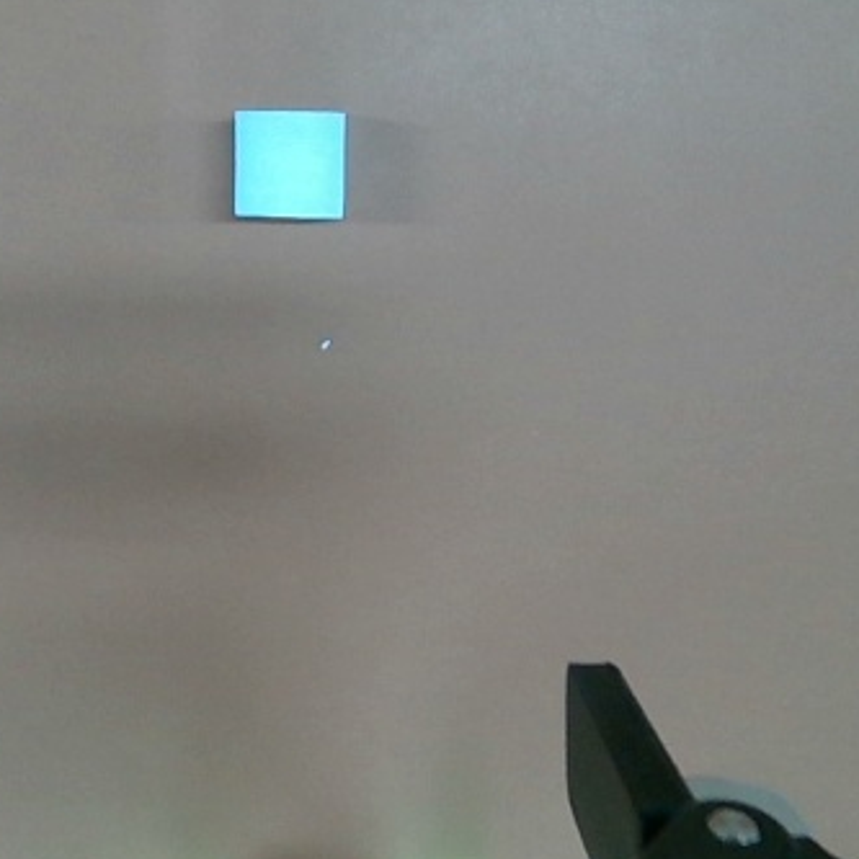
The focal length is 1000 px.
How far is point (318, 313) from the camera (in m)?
0.629
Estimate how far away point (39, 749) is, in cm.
69.1
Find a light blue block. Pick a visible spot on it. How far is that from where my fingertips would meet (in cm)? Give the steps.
Where the fingertips would meet: at (273, 684), depth ≈ 16.4 cm
Light blue block: at (290, 150), depth ≈ 55.3 cm
Ahead = object depth - fingertip depth = 55.3 - 16.4 = 38.9 cm
Right of the fingertips ≈ -1.6 cm
Down from the fingertips ≈ -15.4 cm
Straight-line distance = √(ahead² + right² + down²) = √(38.9² + (-1.6)² + (-15.4)²) = 41.9 cm
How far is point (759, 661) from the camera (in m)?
0.667
